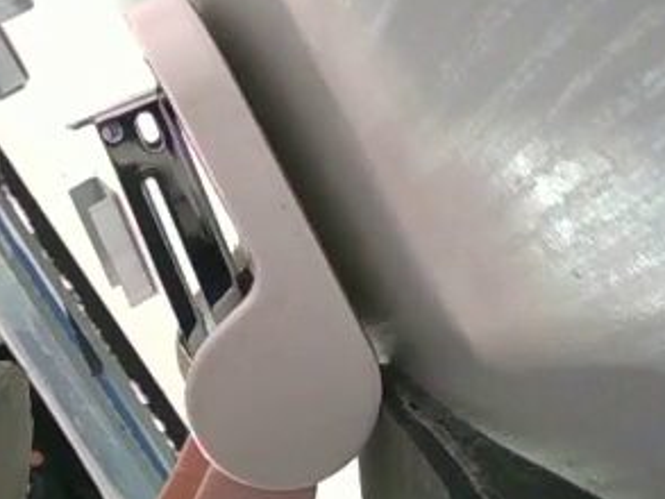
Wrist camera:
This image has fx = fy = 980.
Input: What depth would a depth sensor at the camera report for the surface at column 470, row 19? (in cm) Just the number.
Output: 9
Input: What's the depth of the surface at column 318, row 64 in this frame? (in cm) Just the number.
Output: 11
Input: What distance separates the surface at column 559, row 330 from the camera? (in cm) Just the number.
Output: 10
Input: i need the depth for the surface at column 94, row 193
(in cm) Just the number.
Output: 24
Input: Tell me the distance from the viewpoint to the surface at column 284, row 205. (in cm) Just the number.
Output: 12
